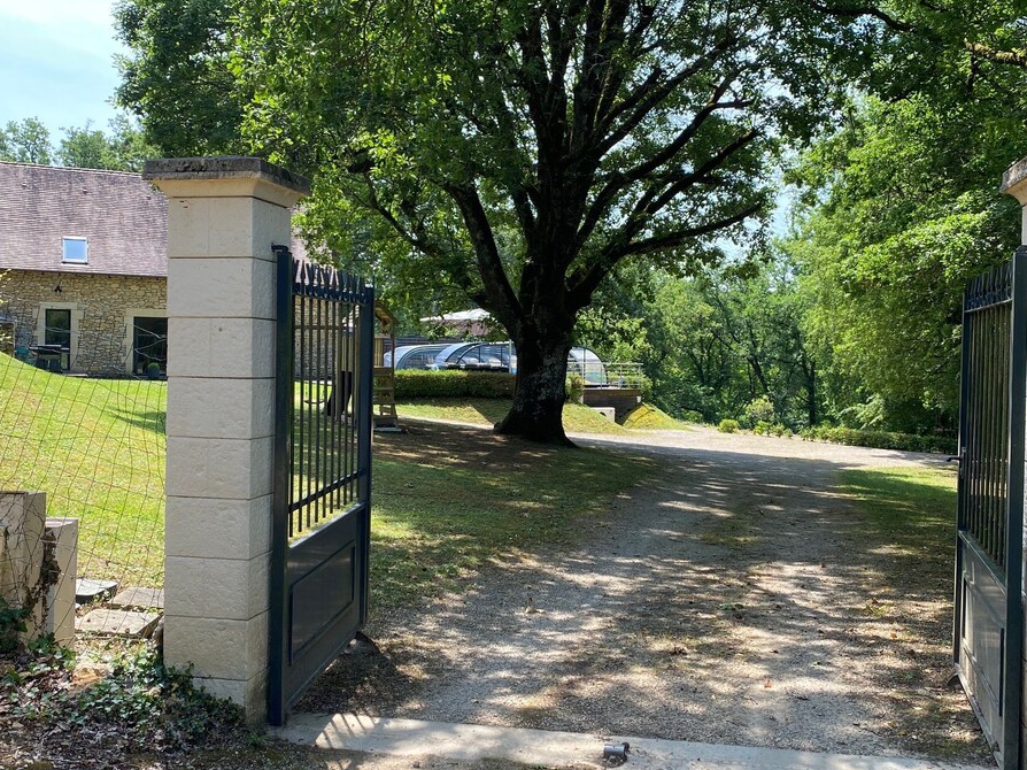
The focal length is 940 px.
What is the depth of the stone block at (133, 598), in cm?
618.0
